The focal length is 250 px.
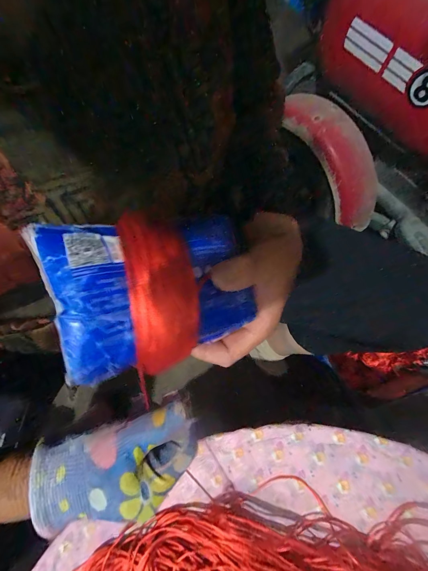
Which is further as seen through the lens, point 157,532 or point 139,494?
point 157,532

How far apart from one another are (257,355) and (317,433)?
306mm

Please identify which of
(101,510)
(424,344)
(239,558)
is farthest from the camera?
(424,344)

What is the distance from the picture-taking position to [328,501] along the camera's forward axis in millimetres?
288

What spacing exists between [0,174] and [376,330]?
2.682 feet

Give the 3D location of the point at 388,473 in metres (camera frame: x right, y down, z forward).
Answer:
(0.205, 0.220, 0.291)

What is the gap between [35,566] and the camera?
0.28 meters

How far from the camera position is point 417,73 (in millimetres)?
415

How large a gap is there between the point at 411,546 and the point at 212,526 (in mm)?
220

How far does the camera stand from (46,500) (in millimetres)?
164

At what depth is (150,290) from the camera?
0.13 meters

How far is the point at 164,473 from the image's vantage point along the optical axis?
18.0cm

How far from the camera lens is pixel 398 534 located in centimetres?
27.5

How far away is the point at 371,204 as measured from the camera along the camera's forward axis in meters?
0.57

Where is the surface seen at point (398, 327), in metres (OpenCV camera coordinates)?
(0.485, 0.111, 0.652)

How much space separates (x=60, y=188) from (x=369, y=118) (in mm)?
681

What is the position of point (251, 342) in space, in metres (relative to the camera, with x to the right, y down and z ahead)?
(0.029, 0.044, 0.192)

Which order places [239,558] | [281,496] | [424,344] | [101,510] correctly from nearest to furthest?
[101,510]
[239,558]
[281,496]
[424,344]

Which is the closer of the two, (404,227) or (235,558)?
(235,558)

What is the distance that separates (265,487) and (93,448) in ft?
0.74

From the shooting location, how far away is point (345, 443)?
0.30 meters

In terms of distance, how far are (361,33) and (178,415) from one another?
67.4 centimetres

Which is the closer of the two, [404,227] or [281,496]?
[281,496]
